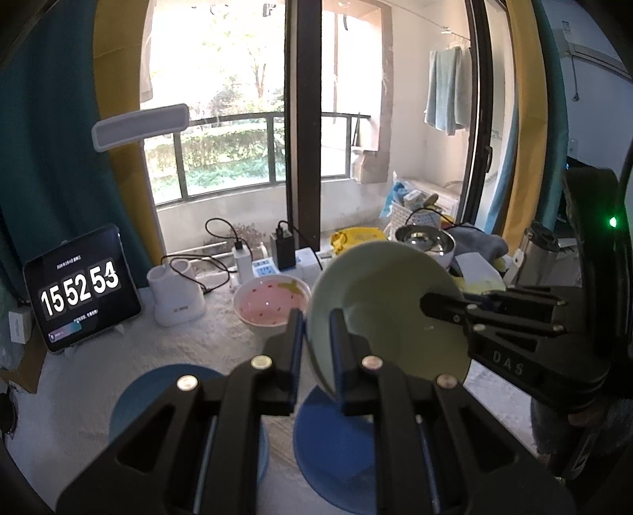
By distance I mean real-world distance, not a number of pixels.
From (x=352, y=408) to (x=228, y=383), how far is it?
0.134ft

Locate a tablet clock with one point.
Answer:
(79, 289)

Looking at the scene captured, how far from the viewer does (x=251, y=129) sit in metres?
1.415

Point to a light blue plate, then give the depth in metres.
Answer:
(143, 393), 0.211 metres

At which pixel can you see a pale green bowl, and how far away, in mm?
(388, 312), 168 mm

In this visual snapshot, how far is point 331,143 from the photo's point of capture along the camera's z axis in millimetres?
2076

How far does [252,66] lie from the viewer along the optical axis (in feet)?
3.658

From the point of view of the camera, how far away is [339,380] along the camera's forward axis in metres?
0.076

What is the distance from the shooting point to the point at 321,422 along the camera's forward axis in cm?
17.5

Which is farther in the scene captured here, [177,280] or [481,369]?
[177,280]

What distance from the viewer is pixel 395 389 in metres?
0.065

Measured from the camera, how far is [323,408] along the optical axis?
0.611ft

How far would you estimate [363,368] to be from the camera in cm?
7.7

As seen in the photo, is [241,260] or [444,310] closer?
[444,310]

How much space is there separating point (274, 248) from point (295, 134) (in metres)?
0.268

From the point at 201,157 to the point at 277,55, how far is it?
841 millimetres

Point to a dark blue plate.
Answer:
(336, 439)

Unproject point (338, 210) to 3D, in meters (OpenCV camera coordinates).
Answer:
(0.214, -0.422, 2.223)

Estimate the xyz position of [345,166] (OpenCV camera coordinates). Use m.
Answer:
(0.295, -0.857, 2.220)

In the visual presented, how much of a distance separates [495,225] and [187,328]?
125.0 cm

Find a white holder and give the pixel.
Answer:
[173, 293]

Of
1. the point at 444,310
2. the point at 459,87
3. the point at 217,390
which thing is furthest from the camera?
the point at 459,87
